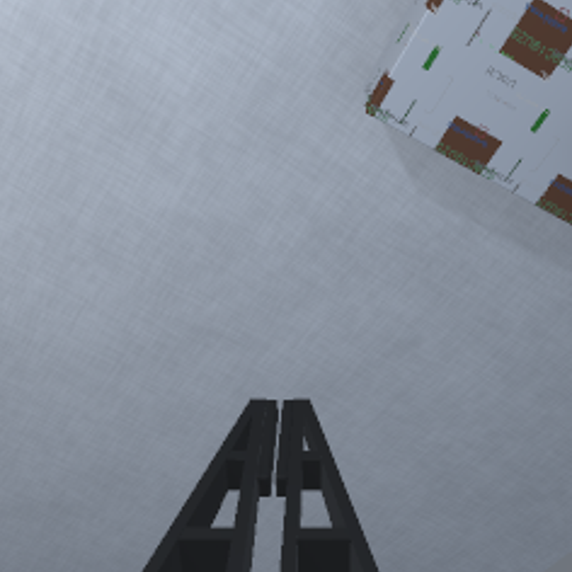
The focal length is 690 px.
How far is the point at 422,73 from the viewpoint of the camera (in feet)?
1.046

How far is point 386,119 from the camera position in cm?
33.2

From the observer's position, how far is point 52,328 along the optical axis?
476 millimetres

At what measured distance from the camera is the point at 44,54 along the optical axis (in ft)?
1.233

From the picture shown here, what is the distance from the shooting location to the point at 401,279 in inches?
17.24

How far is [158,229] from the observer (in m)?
0.429
